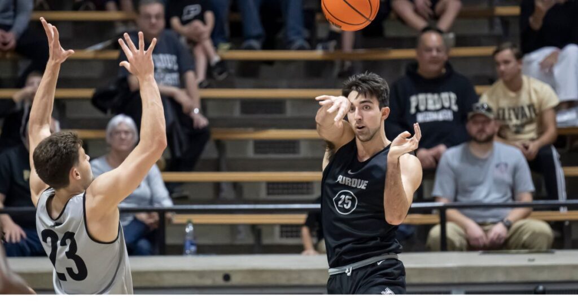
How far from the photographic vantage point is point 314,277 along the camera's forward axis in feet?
36.3

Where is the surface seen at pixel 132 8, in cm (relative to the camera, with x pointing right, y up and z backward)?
(-170, 155, -1693)

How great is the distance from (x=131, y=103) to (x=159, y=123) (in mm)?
7381

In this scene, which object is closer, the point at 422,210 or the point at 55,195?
the point at 55,195

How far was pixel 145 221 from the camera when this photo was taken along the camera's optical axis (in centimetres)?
1230

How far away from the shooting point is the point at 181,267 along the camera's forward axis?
11.1m

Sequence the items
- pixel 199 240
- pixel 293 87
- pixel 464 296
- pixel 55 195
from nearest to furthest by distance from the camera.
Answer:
pixel 464 296 < pixel 55 195 < pixel 199 240 < pixel 293 87

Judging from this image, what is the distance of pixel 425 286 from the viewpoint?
11095 millimetres

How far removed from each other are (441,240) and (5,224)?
3344 millimetres

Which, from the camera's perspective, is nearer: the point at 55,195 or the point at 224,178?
the point at 55,195

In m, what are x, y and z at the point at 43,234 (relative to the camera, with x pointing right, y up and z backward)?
(-1.16, -0.39, -7.37)

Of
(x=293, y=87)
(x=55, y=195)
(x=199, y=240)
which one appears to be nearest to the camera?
(x=55, y=195)

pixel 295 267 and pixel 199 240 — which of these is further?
pixel 199 240

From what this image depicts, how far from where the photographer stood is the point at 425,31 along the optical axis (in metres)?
14.1

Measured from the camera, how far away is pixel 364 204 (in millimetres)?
8196

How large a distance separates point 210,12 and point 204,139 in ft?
5.86

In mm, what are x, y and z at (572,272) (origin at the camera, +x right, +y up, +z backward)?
(1997, -852, -10990)

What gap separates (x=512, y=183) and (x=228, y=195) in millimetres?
3020

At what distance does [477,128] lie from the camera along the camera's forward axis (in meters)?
12.8

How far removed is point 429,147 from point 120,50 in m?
3.39

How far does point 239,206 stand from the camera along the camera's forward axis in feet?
37.8

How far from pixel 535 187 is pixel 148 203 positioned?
3646mm

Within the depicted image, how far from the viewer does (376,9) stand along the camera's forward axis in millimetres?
10087
